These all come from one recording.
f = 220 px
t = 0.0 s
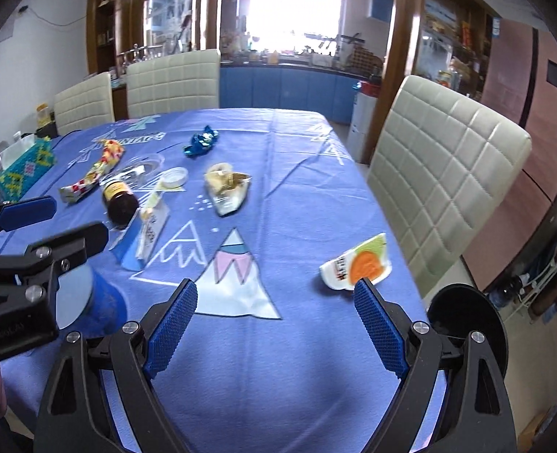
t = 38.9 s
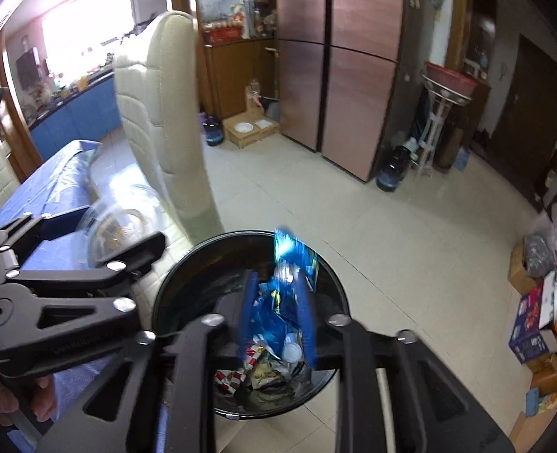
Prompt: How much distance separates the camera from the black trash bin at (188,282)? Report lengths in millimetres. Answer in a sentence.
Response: The black trash bin at (188,282) lies at roughly 272 mm from the camera.

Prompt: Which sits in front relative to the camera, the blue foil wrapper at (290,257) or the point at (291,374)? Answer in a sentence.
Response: Measured from the camera, the closer of the blue foil wrapper at (290,257) and the point at (291,374) is the blue foil wrapper at (290,257).

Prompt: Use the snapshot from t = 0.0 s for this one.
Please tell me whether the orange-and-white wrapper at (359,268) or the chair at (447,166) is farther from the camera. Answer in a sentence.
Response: In terms of distance to the camera, between the orange-and-white wrapper at (359,268) and the chair at (447,166) the larger belongs to the chair.

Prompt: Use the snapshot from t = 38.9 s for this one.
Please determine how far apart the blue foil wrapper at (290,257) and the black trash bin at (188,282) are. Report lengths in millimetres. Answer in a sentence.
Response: Between the blue foil wrapper at (290,257) and the black trash bin at (188,282), the distance is 189 mm.

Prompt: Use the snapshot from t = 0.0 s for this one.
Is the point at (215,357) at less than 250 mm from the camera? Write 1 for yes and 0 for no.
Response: 1

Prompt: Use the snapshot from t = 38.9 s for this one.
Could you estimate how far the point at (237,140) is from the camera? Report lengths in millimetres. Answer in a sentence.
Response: The z-distance from the camera to the point at (237,140) is 1579 mm.

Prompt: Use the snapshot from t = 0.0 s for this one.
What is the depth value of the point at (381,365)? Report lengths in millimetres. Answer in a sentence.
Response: The picture puts the point at (381,365) at a depth of 142 mm.

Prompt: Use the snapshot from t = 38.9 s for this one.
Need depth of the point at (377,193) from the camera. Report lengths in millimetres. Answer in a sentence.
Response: The range from the camera to the point at (377,193) is 1298 mm.

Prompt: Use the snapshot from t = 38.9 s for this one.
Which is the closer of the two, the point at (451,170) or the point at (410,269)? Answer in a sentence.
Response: Of the point at (451,170) and the point at (410,269), the shallower in depth is the point at (410,269).

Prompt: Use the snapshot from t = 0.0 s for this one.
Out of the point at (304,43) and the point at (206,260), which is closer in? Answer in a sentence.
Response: Of the point at (304,43) and the point at (206,260), the one in front from the camera's view is the point at (206,260).

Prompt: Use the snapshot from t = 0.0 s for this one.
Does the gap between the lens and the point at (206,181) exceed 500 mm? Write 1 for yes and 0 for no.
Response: 0

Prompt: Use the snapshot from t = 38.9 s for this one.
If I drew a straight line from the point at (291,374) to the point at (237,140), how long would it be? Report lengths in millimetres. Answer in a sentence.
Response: The distance of the point at (291,374) from the point at (237,140) is about 1568 mm.

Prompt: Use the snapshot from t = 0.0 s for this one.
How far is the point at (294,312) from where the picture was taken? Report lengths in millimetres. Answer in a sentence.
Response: The distance between the lens and the point at (294,312) is 177 mm.

